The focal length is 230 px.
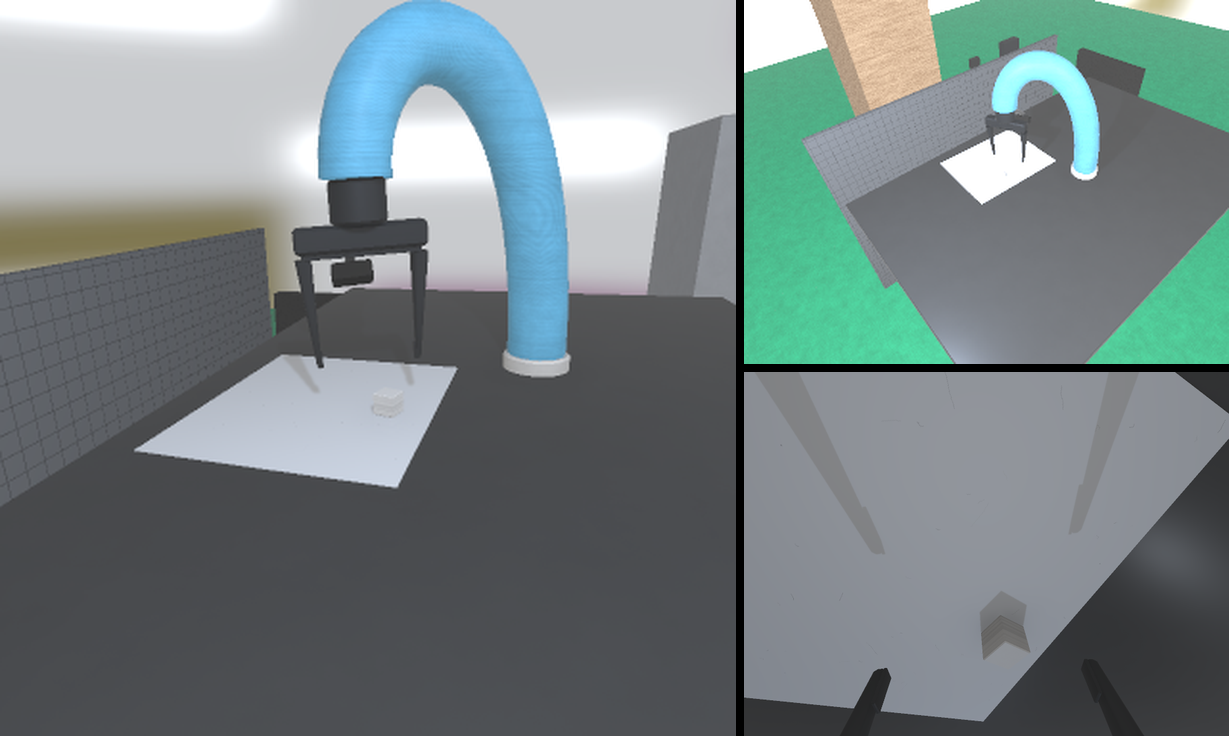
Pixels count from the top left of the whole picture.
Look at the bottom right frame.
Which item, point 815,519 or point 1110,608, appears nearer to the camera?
point 815,519

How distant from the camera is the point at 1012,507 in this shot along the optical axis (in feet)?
0.43

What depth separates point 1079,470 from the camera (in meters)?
0.12

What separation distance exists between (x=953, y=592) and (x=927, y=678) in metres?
0.11

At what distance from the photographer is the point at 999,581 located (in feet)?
0.53

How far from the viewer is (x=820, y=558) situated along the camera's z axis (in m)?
0.14

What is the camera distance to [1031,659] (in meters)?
0.21

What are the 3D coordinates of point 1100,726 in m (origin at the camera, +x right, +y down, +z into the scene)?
(0.160, 0.242, 0.316)

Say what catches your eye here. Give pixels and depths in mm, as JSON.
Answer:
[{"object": "cube", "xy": [1004, 643], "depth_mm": 158}]

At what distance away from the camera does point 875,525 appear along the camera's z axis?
130 mm

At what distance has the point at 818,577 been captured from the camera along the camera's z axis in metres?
0.15

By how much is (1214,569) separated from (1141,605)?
0.06 m

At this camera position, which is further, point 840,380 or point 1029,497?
point 1029,497

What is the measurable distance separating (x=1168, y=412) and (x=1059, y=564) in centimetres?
9.8

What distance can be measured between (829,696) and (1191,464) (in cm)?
33.9

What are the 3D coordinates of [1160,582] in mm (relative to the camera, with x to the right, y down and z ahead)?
(135, 22, 176)

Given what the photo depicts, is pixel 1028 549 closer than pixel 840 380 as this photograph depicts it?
No

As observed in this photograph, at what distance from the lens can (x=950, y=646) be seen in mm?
194
